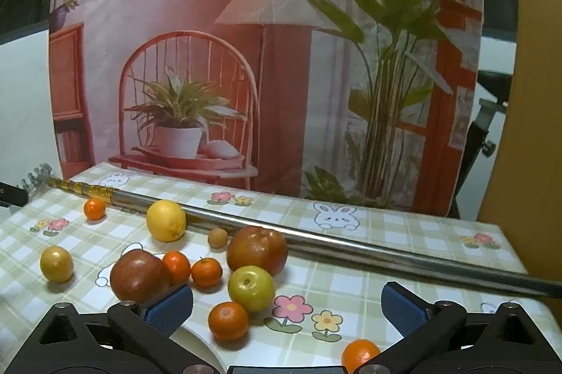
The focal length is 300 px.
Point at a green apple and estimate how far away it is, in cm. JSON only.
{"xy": [251, 286], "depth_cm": 27.7}
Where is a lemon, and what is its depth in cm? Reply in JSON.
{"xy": [166, 217], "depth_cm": 36.6}
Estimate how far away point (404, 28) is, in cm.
51.5
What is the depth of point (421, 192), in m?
0.672
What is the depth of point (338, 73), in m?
0.592
